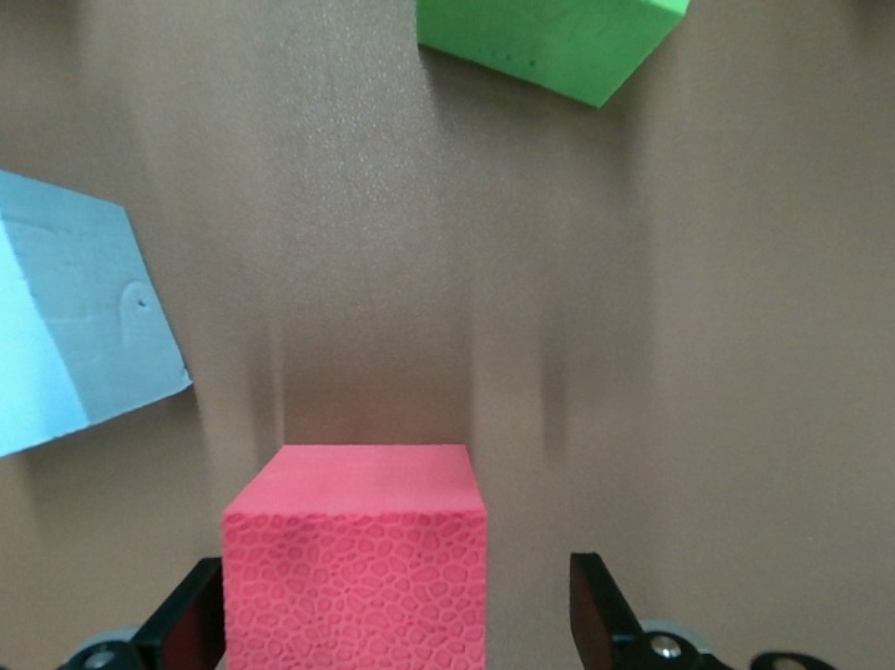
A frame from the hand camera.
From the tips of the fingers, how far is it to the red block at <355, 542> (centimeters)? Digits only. 4.3
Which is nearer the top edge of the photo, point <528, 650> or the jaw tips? the jaw tips
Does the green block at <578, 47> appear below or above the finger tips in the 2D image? above
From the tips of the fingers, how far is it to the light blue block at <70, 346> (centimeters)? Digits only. 10.2
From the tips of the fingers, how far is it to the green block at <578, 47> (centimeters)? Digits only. 15.0
